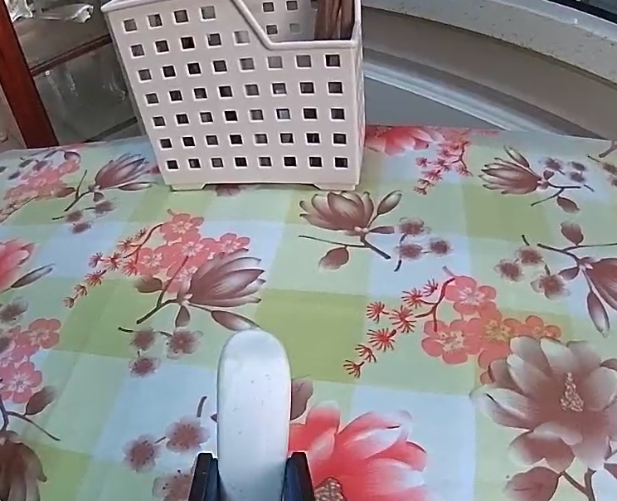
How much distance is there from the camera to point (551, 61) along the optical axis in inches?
16.45

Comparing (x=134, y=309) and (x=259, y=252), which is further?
(x=259, y=252)

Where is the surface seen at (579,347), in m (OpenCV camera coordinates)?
(0.140, 0.043, 0.233)

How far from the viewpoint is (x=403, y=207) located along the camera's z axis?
1.067 feet

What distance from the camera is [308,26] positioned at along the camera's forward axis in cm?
33.7

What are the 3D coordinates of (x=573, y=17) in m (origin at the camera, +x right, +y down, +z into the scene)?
(0.240, -0.220, 0.384)

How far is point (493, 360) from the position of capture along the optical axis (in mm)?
231

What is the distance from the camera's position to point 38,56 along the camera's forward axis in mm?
1222

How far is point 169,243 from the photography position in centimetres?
31.7

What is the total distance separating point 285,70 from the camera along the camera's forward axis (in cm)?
28.8

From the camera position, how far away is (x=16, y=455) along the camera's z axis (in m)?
0.205

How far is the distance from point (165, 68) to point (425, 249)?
192 mm

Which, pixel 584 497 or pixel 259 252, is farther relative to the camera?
pixel 259 252

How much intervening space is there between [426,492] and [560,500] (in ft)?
0.193

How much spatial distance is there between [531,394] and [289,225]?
176 millimetres

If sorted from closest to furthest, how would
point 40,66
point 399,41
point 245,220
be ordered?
point 245,220 < point 399,41 < point 40,66

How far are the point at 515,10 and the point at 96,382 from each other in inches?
17.53
